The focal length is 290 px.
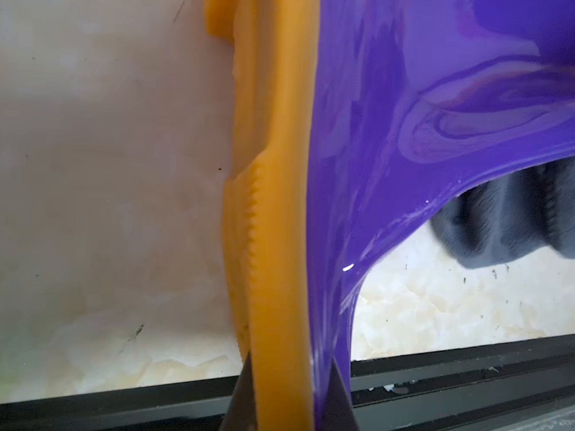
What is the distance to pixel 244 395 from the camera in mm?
76

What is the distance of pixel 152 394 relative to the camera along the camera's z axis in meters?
0.132

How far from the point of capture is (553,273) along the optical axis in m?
0.238

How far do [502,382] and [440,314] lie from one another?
0.290 ft

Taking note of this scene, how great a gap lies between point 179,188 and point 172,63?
1.97 inches

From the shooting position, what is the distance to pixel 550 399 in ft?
0.843

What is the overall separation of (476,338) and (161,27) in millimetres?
262

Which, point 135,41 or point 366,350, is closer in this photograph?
point 135,41

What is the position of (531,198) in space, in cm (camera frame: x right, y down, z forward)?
(16.5, -1.1, 19.8)

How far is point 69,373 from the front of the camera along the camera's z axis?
120 millimetres

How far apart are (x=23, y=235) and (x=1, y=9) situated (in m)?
0.077

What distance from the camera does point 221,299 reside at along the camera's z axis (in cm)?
14.0

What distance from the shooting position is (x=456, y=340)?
20.6 centimetres

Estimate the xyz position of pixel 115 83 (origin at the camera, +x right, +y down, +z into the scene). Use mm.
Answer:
(-69, -50, 112)

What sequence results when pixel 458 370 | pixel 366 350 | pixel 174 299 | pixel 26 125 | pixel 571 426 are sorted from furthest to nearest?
pixel 571 426 → pixel 458 370 → pixel 366 350 → pixel 174 299 → pixel 26 125

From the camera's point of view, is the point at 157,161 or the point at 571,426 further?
the point at 571,426

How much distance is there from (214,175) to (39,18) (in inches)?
3.26

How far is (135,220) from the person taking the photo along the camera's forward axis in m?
0.122

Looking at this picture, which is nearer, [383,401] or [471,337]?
[383,401]

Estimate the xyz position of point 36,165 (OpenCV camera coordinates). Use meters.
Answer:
(-0.096, -0.018, 0.107)

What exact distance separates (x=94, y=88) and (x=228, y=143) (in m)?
0.056

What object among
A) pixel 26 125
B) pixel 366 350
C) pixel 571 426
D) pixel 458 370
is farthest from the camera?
pixel 571 426

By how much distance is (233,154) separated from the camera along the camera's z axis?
0.131 m
